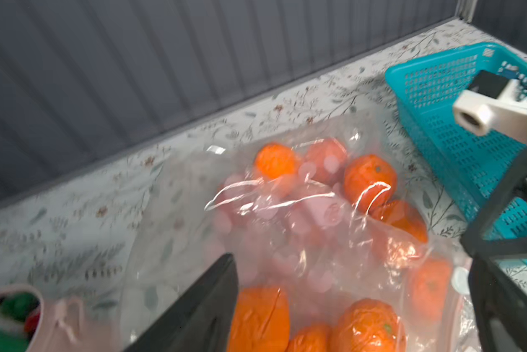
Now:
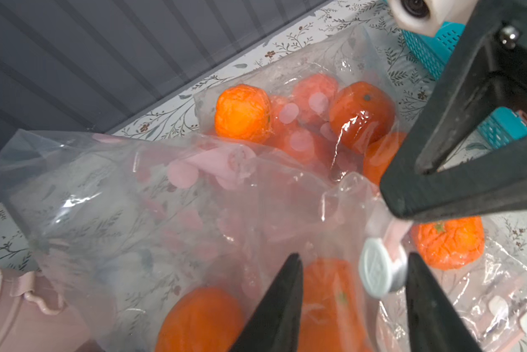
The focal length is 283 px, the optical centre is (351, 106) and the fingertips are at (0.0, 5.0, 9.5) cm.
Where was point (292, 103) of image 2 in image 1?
[310, 161]
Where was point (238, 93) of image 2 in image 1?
[274, 150]
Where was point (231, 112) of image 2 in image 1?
[269, 165]
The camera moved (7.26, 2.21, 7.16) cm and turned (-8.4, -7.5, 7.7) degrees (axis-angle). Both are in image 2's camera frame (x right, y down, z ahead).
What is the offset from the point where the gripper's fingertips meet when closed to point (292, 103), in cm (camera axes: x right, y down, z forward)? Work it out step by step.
In image 1: (310, 161)
Lens distortion: small
With the camera's turn undone = (310, 161) rotated by (8.4, 7.5, -7.7) degrees = (352, 121)
Disparity in x = 352 − 292 = 60 px
Pixels from centre = 352 − 351 = 1 px
Depth = (focal length × move right − pixels from centre × move ahead) / disparity = (283 × 7.26 − 1 × 7.16) / 60 = (2054.58 − 7.16) / 60 = 2047.42 / 60 = 34.1 cm
Right of the camera = (x − centre x) × depth / focal length = (292 − 351) × 34.1 / 283 = -7.1 cm
Down from the camera = (y − centre y) × depth / focal length = (103 − 106) × 34.1 / 283 = -0.4 cm
Offset = (right, down, depth) − fingertips = (-7.1, -0.4, 34.1) − (0.0, 5.0, 9.5) = (-7.1, -5.4, 24.6) cm
Between the fingers? no
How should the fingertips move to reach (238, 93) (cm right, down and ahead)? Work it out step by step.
In image 1: (274, 150)
Lens distortion: small
With the camera's turn undone = (274, 150) rotated by (8.4, 7.5, -7.7) degrees = (317, 115)
Disparity in x = 317 − 238 = 79 px
Pixels from centre = 317 − 351 = -34 px
Depth = (focal length × move right − pixels from centre × move ahead) / disparity = (283 × 7.26 − (-34) × 7.16) / 79 = (2054.58 − (-243.44)) / 79 = 2298.02 / 79 = 29.1 cm
Right of the camera = (x − centre x) × depth / focal length = (238 − 351) × 29.1 / 283 = -11.6 cm
Down from the camera = (y − centre y) × depth / focal length = (93 − 106) × 29.1 / 283 = -1.3 cm
Offset = (right, down, depth) − fingertips = (-11.6, -1.3, 29.1) − (0.0, 5.0, 9.5) = (-11.6, -6.3, 19.6) cm
Between the fingers? no
